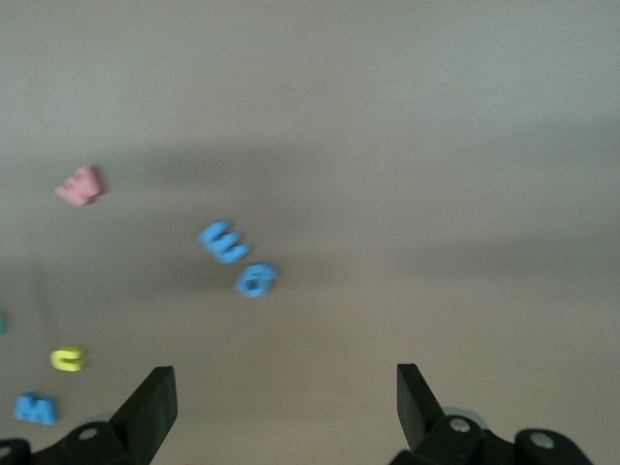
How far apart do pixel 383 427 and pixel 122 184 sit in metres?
0.340

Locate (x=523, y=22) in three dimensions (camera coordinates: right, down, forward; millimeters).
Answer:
(154, -154, 271)

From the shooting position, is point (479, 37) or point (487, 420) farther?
point (487, 420)

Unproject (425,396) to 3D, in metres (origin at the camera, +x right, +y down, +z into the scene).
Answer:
(0.037, 0.053, 0.121)

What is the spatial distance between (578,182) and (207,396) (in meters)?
0.390

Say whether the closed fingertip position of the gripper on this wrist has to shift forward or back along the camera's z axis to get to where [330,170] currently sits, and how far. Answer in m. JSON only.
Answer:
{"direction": "forward", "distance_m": 0.145}

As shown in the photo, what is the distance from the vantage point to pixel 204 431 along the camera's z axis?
0.392m

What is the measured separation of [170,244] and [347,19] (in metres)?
0.236

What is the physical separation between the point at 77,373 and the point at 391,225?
0.349 meters

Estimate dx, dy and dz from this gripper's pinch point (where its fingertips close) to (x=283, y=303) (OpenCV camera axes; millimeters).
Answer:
(-16, 4, 181)

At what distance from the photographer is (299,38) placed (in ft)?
0.928

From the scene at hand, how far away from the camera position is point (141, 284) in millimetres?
349

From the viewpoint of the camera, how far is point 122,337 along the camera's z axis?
36.6 cm

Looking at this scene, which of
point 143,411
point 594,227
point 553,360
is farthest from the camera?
point 553,360

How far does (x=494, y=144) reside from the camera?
29.5cm

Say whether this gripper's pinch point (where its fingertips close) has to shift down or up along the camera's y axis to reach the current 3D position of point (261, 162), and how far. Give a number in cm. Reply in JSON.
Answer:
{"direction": "up", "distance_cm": 11.9}

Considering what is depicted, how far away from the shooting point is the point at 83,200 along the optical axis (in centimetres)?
32.2

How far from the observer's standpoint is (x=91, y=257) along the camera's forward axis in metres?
0.345

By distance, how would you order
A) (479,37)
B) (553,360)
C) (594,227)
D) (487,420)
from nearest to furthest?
(479,37)
(594,227)
(553,360)
(487,420)

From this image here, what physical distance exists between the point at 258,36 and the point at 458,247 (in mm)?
235

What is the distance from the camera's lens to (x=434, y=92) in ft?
0.943

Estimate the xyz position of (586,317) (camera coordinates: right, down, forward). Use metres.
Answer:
(0.244, 0.074, 0.329)

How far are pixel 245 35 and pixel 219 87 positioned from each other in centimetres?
4.4

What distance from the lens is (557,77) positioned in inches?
10.97

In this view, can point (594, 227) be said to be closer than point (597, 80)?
No

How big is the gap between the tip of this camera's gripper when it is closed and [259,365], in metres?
0.217

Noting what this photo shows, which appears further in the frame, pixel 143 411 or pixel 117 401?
pixel 117 401
